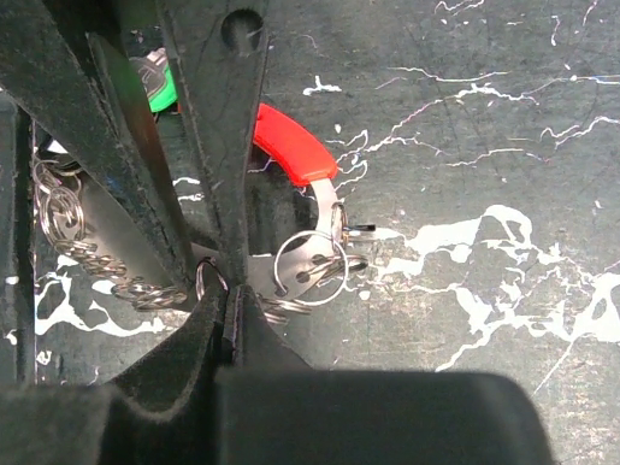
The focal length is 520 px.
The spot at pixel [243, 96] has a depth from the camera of 0.106 m.
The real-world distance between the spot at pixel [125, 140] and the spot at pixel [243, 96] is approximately 0.026 m.
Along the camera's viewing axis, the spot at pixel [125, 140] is 0.106 m out.
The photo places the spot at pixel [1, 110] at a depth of 0.229 m.
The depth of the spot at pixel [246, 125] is 0.112 m.
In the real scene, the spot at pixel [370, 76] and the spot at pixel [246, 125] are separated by 0.133 m, point to point.
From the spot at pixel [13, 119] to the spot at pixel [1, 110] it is 0.008 m.
